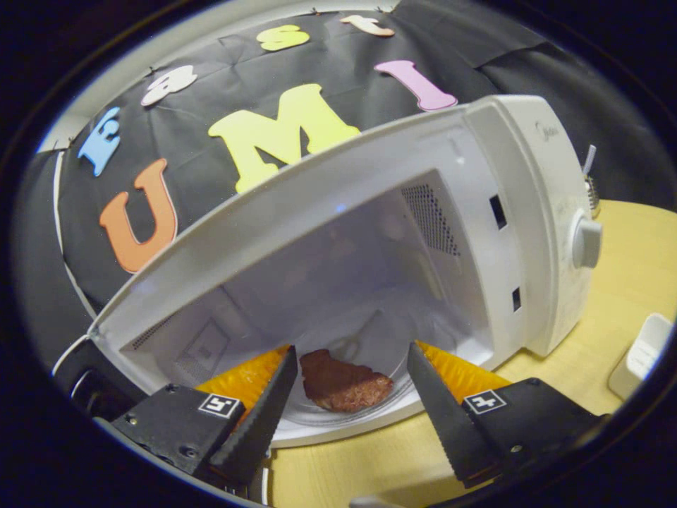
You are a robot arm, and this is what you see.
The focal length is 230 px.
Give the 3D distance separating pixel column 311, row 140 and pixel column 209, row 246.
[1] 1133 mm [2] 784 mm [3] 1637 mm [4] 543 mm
4

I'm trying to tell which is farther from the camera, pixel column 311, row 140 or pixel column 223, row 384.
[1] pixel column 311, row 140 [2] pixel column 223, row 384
1

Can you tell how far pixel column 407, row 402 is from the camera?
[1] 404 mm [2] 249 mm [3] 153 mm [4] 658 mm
3

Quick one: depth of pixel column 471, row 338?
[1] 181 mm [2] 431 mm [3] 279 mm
1

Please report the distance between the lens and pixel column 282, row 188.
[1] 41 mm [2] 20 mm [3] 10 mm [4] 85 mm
4

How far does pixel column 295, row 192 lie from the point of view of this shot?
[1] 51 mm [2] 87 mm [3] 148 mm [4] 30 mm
2

